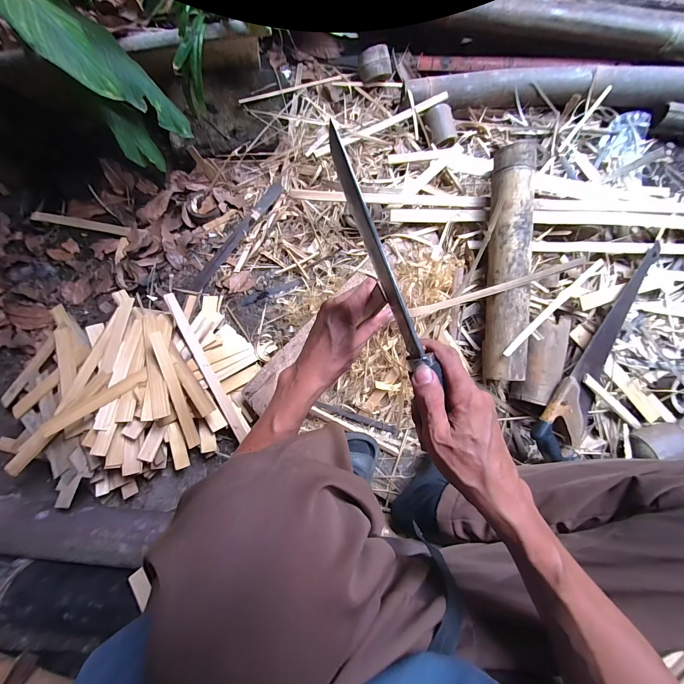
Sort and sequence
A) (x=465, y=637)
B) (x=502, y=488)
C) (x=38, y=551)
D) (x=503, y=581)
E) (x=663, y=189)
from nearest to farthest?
(x=502, y=488)
(x=465, y=637)
(x=503, y=581)
(x=38, y=551)
(x=663, y=189)

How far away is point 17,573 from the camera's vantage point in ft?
1.753

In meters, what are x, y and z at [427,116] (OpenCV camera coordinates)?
(0.202, -0.535, 0.746)

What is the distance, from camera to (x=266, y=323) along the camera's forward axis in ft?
2.304

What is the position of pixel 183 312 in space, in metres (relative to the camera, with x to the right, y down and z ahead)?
(-0.338, -0.062, 0.671)

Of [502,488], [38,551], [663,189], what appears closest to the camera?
[502,488]

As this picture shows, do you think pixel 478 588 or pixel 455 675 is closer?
pixel 455 675

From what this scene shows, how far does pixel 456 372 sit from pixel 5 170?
1.107 metres

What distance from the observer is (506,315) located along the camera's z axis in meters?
0.587

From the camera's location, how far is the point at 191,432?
0.617 m

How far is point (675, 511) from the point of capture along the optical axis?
0.353 metres

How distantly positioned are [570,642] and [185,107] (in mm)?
1060

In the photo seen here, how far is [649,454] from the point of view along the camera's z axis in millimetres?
593

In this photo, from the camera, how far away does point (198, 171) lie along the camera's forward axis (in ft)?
2.578

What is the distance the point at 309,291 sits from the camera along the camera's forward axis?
0.702 m

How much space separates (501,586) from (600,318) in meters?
0.573

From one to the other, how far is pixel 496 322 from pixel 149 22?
3.110 feet

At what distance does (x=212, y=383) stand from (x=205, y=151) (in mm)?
554

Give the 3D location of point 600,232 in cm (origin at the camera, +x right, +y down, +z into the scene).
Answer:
(59.0, -25.0, 71.7)

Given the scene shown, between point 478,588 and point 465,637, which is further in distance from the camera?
point 478,588

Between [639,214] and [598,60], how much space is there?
378 millimetres

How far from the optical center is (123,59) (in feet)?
1.819

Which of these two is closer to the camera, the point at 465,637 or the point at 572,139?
the point at 465,637
